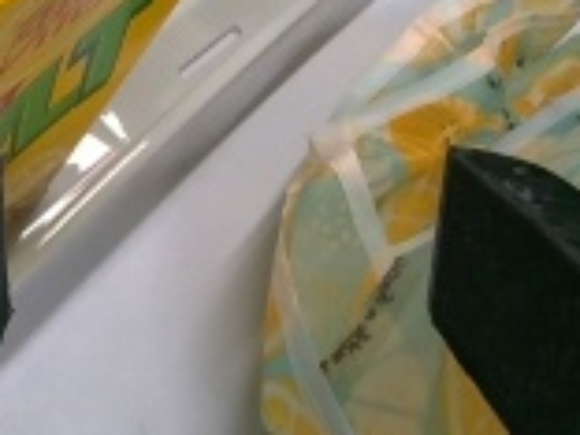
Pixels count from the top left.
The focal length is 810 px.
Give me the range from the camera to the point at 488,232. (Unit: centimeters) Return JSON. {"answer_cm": 9.7}
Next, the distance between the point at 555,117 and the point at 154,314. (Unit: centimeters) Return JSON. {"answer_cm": 10.6}
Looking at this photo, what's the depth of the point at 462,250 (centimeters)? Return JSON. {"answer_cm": 10.4}
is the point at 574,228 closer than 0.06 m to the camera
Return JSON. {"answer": false}
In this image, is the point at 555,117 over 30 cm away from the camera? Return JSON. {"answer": false}
